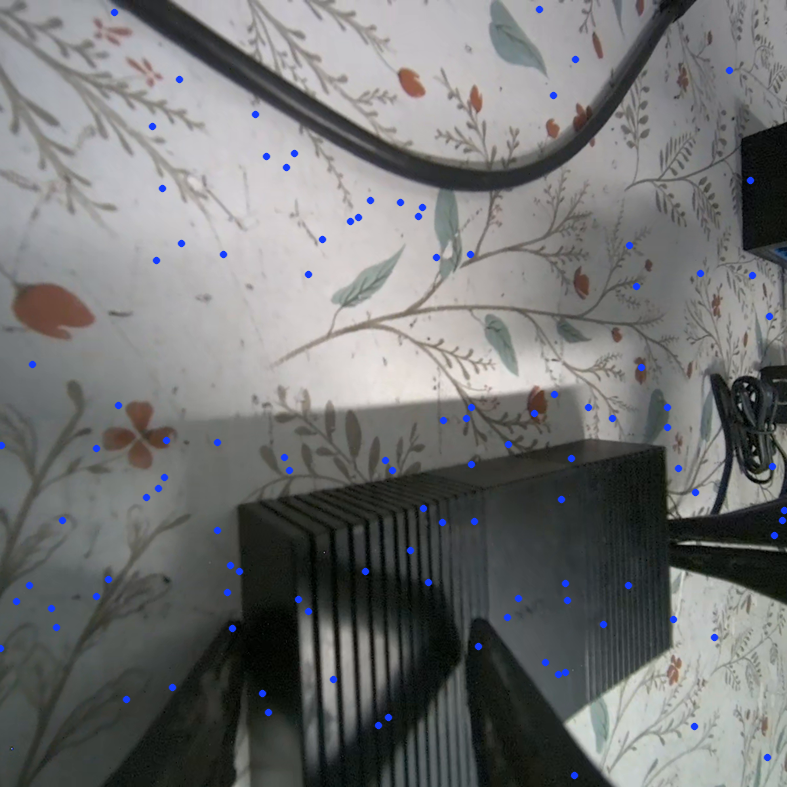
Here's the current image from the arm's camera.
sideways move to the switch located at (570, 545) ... Right by 2.4 inches
